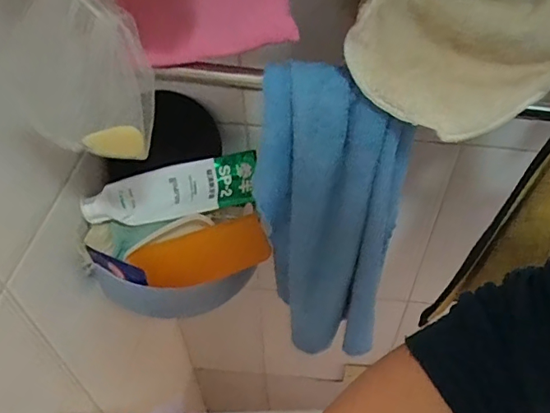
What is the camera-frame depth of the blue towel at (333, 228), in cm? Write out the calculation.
Edges: (342, 67), (312, 353)
Actual size across the line of sight ≈ 27.2 cm
Apparent size = √((342 − 312)² + (353 − 67)²) = 288 px
Focal length ≈ 490 px
Depth = focal length × actual size ÷ apparent size = 490 × 27.2 ÷ 288 = 46.3 cm
